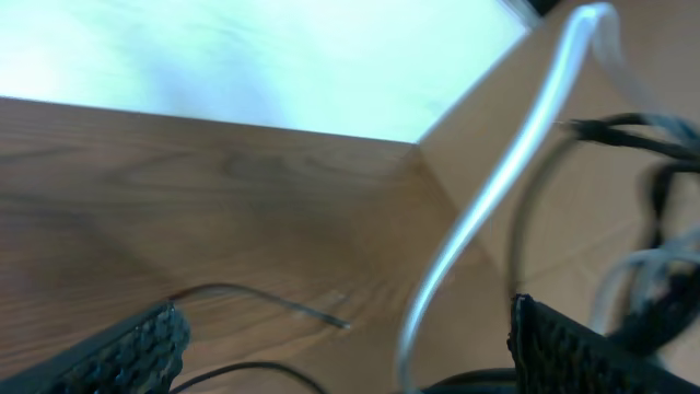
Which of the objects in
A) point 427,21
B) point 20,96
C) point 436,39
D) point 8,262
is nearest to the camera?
point 8,262

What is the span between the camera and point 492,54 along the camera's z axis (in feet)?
2.527

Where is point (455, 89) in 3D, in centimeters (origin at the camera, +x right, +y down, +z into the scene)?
(23.6, -24.9, 81.5)

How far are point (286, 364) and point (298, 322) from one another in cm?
5.1

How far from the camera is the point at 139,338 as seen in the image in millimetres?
79

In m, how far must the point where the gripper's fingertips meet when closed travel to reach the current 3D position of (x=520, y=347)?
0.047

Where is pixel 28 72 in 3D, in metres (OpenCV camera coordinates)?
(-0.328, -0.126, 0.357)

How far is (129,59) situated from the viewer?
39.7cm

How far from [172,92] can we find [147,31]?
0.089 metres

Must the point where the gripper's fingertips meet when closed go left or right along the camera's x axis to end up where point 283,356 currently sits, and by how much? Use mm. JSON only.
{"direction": "left", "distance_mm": 73}

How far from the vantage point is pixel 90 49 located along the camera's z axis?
368 millimetres

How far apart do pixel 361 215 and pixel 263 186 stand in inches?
7.18

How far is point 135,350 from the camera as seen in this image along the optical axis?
7.8 centimetres

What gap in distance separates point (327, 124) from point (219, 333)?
0.439 metres

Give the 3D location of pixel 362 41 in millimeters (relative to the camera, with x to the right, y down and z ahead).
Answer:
(15, -243, 552)

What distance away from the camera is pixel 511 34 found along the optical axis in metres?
0.742

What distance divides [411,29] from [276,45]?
0.238 m

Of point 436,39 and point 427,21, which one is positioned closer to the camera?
point 427,21

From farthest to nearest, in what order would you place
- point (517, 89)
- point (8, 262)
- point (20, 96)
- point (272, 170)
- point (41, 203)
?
point (517, 89) → point (272, 170) → point (20, 96) → point (41, 203) → point (8, 262)

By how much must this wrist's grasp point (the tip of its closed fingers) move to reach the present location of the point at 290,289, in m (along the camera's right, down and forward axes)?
(-0.075, 0.079, 0.338)

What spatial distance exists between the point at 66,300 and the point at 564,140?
2.644 ft

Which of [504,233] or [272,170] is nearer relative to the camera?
[272,170]

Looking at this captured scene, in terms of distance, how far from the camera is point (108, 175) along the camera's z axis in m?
0.379

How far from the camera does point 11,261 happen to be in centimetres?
28.6

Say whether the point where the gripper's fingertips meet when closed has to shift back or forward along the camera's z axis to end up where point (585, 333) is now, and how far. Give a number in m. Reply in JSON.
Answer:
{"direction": "back", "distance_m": 0.020}

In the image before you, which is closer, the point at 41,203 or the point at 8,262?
the point at 8,262

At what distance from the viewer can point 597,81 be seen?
2.181 feet
